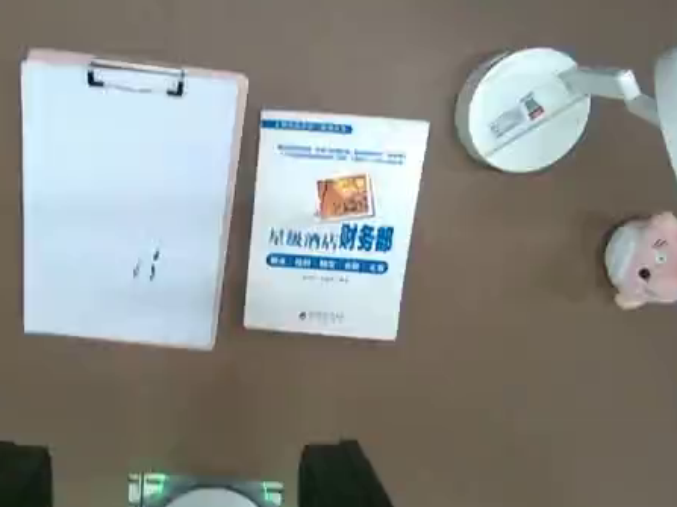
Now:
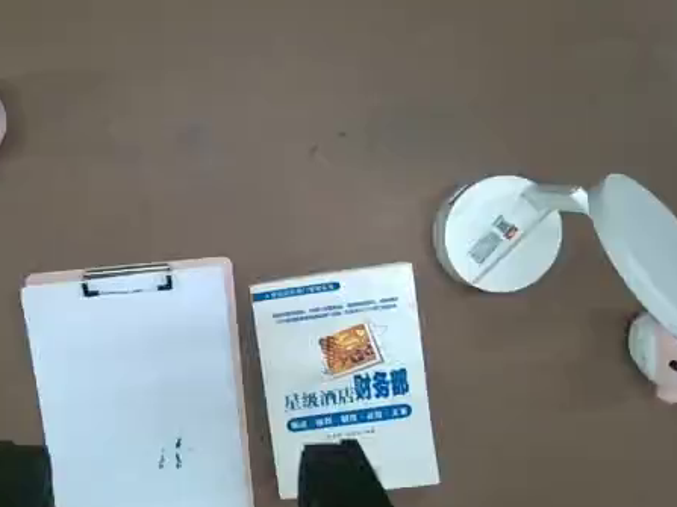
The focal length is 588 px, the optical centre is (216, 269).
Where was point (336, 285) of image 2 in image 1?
[349, 129]
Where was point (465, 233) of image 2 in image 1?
[492, 104]
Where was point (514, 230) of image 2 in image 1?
[539, 111]
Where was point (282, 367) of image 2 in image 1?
[275, 200]
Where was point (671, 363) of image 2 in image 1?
[641, 271]
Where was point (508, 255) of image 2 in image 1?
[526, 134]
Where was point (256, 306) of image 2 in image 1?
[264, 133]
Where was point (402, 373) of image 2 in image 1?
[389, 231]
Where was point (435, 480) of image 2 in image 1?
[391, 336]
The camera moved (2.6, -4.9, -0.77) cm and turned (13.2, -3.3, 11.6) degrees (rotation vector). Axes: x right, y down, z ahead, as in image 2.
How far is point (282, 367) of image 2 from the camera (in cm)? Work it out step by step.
Same point in image 1: (275, 200)
Lens distortion: small
Without the rotation = (275, 200) rotated by (-13.2, 3.3, -11.6) degrees = (308, 321)
Disparity in y = 321 - 367 = -46 px
Pixels from centre = 321 - 269 = 52 px
Depth = (focal length * move down - pixels from centre * move ahead) / disparity = (588 * (-4.9) - 52 * (-0.77)) / (-46) = (-2881.2 - (-40.04)) / (-46) = -2841.16 / (-46) = 61.8 cm
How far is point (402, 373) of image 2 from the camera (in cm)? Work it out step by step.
Same point in image 1: (389, 231)
Lens distortion: small
Without the rotation = (389, 231) rotated by (-13.2, 3.3, -11.6) degrees = (430, 328)
Disparity in y = 328 - 373 = -45 px
Pixels from centre = 328 - 269 = 59 px
Depth = (focal length * move down - pixels from centre * move ahead) / disparity = (588 * (-4.9) - 59 * (-0.77)) / (-45) = (-2881.2 - (-45.43)) / (-45) = -2835.77 / (-45) = 63.0 cm
